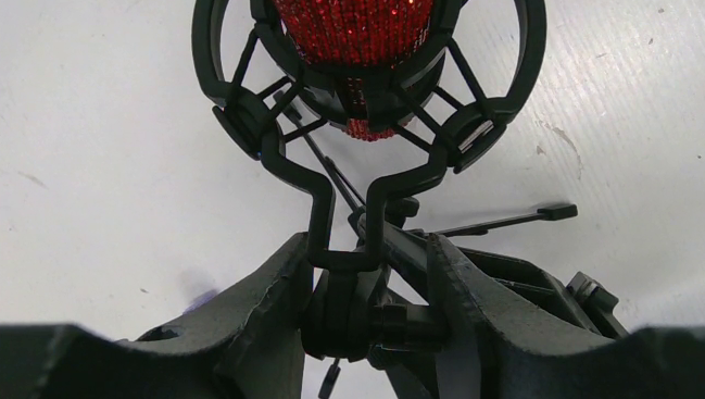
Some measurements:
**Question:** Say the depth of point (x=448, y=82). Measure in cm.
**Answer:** 28.2 centimetres.

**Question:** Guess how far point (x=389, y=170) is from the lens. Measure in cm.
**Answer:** 30.5 centimetres.

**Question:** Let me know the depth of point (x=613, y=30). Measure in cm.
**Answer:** 25.6 centimetres.

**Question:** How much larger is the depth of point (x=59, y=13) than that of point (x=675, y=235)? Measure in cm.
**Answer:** 6.3 centimetres.

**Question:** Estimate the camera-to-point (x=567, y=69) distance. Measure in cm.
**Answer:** 26.6 centimetres.

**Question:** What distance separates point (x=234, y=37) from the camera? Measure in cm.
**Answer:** 30.4 centimetres.

